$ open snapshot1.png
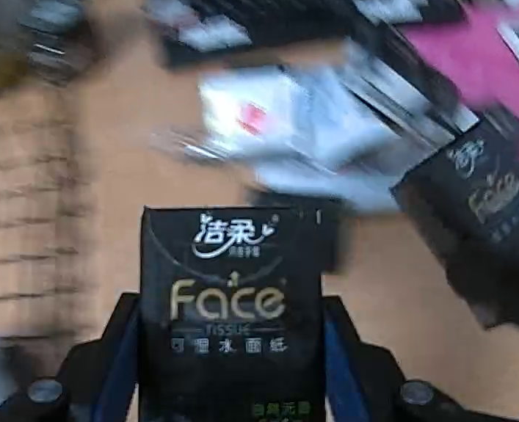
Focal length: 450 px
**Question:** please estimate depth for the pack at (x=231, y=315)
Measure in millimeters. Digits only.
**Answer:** 114

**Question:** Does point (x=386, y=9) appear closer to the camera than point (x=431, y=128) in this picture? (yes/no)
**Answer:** no

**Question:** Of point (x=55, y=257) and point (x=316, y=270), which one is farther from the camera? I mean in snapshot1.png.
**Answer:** point (x=55, y=257)

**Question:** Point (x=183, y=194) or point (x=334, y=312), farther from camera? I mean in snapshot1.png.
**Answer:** point (x=183, y=194)

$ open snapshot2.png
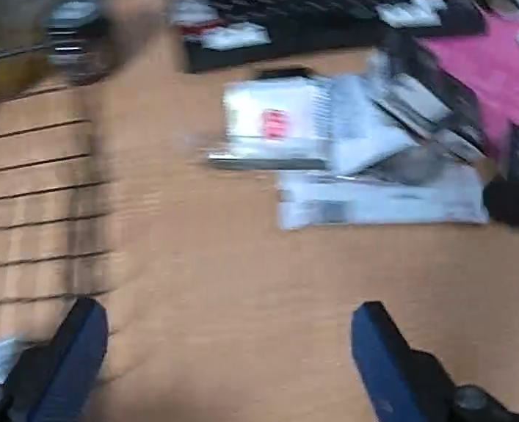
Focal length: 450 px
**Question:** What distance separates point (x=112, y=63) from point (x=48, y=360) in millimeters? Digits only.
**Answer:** 315

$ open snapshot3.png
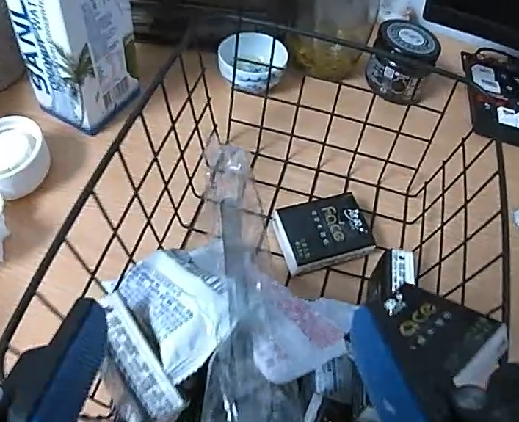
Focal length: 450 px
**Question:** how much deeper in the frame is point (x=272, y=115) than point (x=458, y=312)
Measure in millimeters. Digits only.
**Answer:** 213

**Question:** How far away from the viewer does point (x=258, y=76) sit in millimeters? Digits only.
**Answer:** 384

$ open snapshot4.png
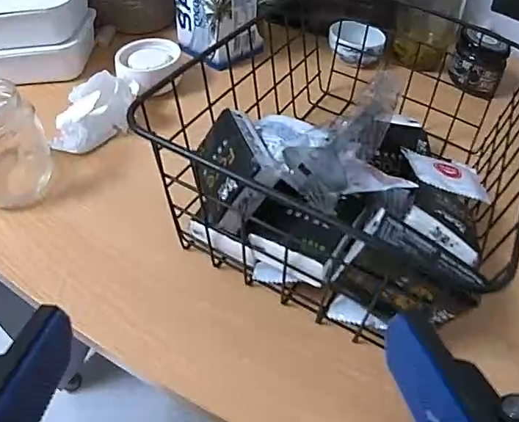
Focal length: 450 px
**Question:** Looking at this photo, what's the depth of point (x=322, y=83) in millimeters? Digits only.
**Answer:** 454

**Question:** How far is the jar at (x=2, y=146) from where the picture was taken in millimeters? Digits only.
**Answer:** 269

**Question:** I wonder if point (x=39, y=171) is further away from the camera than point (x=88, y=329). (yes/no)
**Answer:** yes

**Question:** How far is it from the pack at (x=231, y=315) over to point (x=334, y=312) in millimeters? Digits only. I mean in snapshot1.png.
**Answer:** 27

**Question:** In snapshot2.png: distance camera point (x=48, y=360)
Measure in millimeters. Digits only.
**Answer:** 84

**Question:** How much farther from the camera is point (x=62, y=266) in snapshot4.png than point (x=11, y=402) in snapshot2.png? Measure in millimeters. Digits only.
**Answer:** 221

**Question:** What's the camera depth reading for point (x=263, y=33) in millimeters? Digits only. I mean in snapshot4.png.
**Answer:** 498

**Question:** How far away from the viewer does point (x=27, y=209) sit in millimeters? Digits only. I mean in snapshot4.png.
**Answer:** 319

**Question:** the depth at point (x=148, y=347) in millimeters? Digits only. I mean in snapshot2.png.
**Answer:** 251

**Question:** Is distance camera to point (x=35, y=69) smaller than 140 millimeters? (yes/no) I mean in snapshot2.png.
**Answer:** no

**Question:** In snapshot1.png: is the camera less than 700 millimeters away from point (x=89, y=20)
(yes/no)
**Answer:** yes

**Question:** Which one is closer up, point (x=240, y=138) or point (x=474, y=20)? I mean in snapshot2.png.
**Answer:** point (x=240, y=138)

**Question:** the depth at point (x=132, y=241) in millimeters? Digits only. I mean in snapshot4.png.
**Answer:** 311

